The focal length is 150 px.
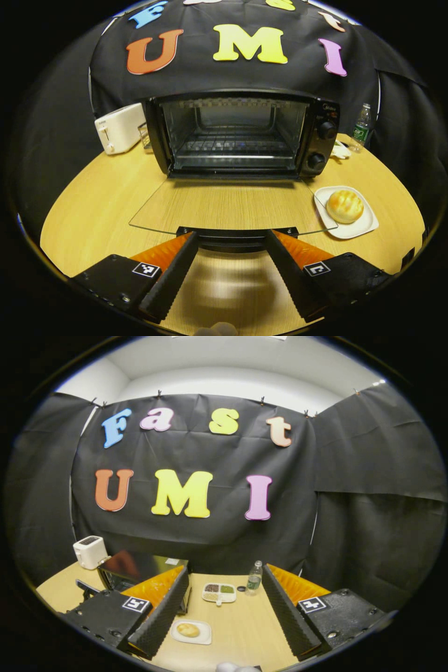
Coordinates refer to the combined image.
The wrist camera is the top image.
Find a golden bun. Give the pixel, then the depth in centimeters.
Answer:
(344, 206), 16.6 centimeters

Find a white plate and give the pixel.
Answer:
(366, 226)

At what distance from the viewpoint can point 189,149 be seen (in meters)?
0.31

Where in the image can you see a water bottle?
(360, 127)

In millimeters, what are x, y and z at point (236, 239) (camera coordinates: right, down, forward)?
(13, 87, 142)

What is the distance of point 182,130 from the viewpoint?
302mm

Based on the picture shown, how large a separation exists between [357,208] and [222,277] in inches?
8.96

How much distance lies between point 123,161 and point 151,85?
0.40 meters

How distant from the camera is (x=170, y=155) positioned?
0.26 metres

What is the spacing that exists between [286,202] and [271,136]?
0.631 feet

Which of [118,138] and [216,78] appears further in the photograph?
[216,78]

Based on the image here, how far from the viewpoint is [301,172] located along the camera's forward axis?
0.832 ft

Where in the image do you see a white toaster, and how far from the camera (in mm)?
(120, 128), 360 mm

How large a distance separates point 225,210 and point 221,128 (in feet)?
0.88

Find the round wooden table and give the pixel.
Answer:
(90, 219)

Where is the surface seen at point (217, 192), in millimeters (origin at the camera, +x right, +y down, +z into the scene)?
(-12, 51, 269)

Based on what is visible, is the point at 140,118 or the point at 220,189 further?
the point at 140,118

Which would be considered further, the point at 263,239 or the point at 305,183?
the point at 305,183

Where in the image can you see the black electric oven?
(235, 135)

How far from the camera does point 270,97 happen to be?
0.18 m

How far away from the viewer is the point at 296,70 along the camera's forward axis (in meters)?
0.45

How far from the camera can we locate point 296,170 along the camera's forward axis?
260 mm

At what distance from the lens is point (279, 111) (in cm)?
33.8
